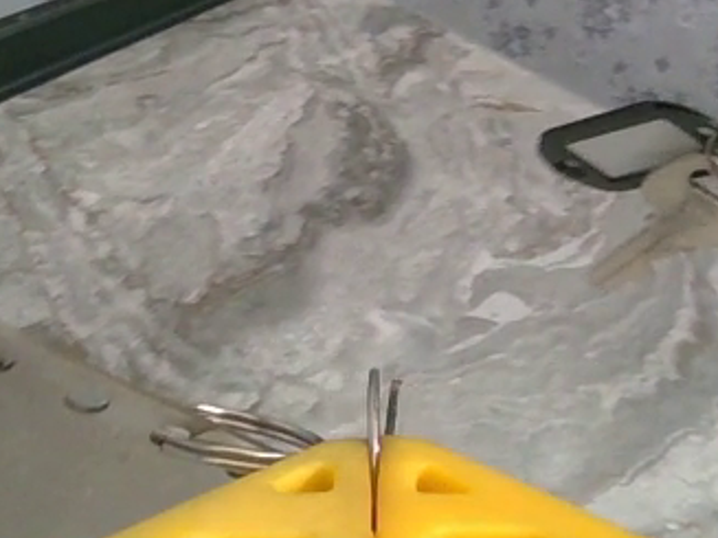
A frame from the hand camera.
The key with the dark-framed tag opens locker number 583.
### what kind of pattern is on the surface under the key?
grey and white marble-like swirls

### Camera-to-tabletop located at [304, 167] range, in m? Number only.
0.495

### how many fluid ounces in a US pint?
16 fluid ounces

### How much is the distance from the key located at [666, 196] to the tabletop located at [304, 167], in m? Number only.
0.343

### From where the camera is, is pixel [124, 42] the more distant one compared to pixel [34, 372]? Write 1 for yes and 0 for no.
1

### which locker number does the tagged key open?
583

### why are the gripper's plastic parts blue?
They aren't blue, they're yellow.

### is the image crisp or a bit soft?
a bit soft and blurry

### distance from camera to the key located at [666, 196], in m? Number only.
0.168

